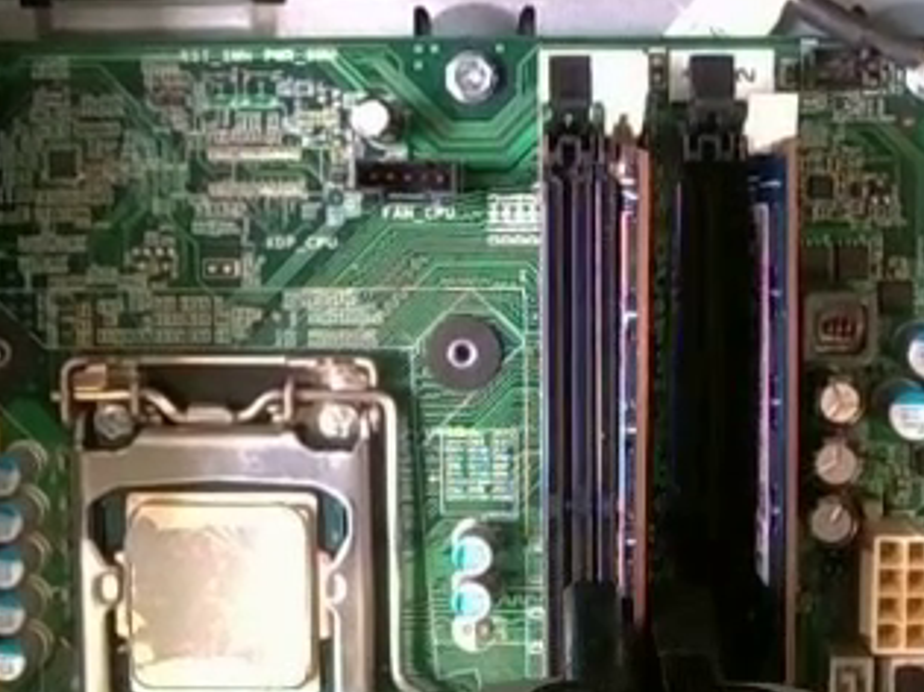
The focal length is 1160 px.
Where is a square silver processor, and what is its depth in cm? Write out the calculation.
Position in the image: (221, 611)
Edge pixels: (124, 593), (318, 593)
Size in pixels = 318 - 124 = 194 px
True size ≈ 3.0 cm
Distance = focal length · true size / size in pixels = 1160 · 3.0 / 194 = 17.9 cm
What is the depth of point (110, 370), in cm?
18.3
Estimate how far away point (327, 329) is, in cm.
18.5
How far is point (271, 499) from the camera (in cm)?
18.2
